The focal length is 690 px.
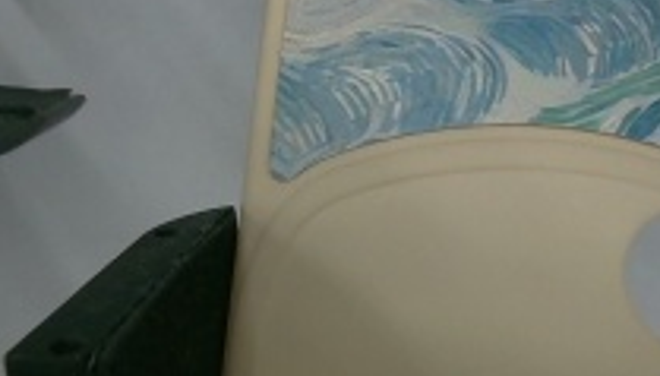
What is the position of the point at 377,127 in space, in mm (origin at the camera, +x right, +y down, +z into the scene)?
(6, -7, 84)

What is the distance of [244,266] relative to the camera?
8.5cm

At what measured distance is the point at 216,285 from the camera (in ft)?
0.27

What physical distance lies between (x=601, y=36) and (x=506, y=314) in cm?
3.7

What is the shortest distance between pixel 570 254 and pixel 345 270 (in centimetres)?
2.6

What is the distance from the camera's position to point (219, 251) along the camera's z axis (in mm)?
83

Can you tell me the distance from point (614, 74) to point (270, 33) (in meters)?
0.04

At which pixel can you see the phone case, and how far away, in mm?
[487,358], 75 mm

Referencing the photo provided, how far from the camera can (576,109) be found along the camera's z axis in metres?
0.08

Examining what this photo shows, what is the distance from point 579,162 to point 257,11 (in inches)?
8.44

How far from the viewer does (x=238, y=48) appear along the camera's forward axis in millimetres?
272

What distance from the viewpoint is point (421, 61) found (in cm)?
8.5

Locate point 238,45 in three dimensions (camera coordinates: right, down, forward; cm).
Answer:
(-3.3, -5.4, 27.2)

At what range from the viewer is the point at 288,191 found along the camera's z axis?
3.33 inches

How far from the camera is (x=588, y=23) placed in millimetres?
83
